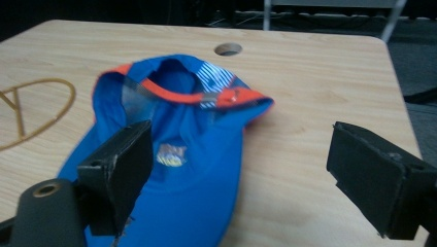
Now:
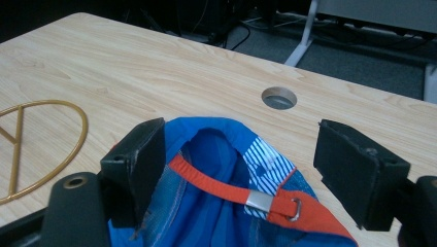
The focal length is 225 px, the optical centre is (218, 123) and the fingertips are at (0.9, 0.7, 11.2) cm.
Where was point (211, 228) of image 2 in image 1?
[179, 124]
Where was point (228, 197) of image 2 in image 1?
[188, 100]
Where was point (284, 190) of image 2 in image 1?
[228, 88]
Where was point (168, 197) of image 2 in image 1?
[145, 113]
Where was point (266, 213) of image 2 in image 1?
[215, 102]
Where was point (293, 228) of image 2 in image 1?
[234, 105]
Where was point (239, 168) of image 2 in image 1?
[196, 88]
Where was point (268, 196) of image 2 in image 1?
[216, 93]
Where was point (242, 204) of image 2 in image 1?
[198, 101]
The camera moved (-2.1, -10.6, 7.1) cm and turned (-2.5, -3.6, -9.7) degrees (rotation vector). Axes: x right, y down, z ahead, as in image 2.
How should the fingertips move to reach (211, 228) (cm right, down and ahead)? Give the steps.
Same point in image 1: (179, 124)
Lens distortion: small
Without the rotation = (179, 124) rotated by (2.5, 3.6, 9.7) degrees = (195, 109)
Shift in y = 109 − 228 = -119 px
Pixels from centre = 109 − 123 = -14 px
Depth = (focal length × move down − pixels from centre × move ahead) ÷ shift = (225 × (-10.6) − (-14) × 7.1) ÷ (-119) = (-2385 − (-99.4)) ÷ (-119) = -2285.6 ÷ (-119) = 19.2 cm
Right of the camera ≈ -0.5 cm
Down from the camera ≈ 9.1 cm
From the fingertips = (right, down, depth) − fingertips = (-0.5, 9.1, 19.2) − (0.9, 0.7, 11.2) = (-1.4, 8.4, 8.0) cm
Between the fingers? no
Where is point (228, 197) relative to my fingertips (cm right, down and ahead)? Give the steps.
Same point in image 1: (188, 100)
Lens distortion: small
Without the rotation = (188, 100) rotated by (2.5, 3.6, 9.7) degrees = (207, 87)
Shift in y = 87 − 197 = -110 px
Pixels from centre = 87 − 123 = -36 px
Depth = (focal length × move down − pixels from centre × move ahead) ÷ shift = (225 × (-10.6) − (-36) × 7.1) ÷ (-110) = (-2385 − (-255.6)) ÷ (-110) = -2129.4 ÷ (-110) = 19.4 cm
Right of the camera = (x − centre x) × depth ÷ focal length = (228 − 218) × 19.4 ÷ 225 = 0.9 cm
Down from the camera = (y − centre y) × depth ÷ focal length = (197 − 123) × 19.4 ÷ 225 = 6.4 cm
From the fingertips = (right, down, depth) − fingertips = (0.9, 6.4, 19.4) − (0.9, 0.7, 11.2) = (0.0, 5.7, 8.2) cm
Between the fingers? no
